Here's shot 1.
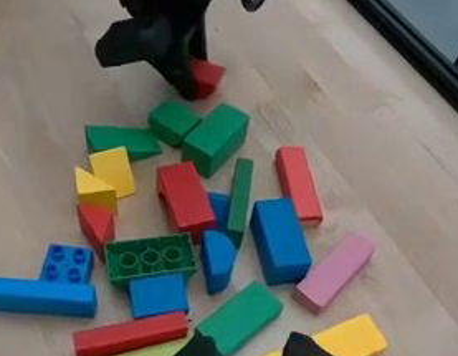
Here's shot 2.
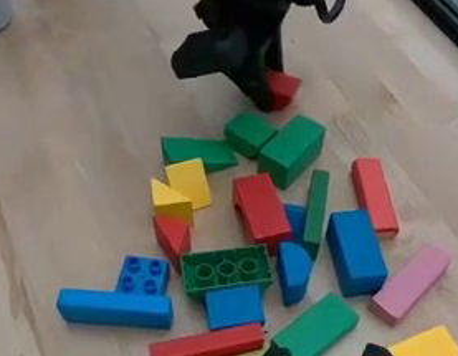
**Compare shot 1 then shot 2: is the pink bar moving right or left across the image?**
Right.

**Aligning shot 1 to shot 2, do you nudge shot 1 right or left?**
Right.

